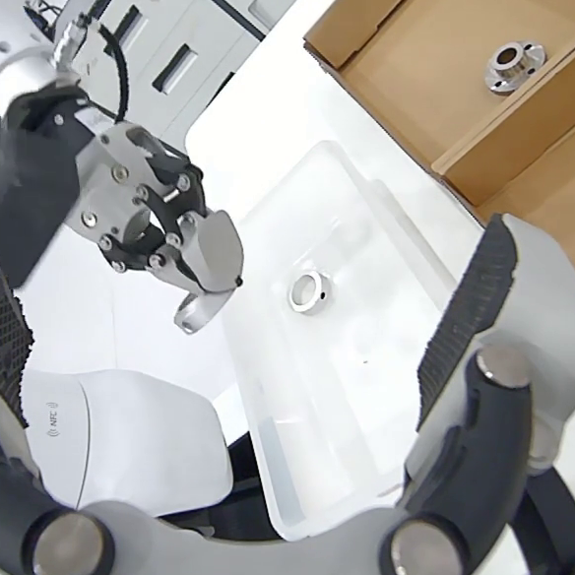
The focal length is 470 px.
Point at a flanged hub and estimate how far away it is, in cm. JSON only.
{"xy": [513, 65], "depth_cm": 42.6}
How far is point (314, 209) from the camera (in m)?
0.525
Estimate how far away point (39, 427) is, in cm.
46.5
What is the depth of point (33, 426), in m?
0.462
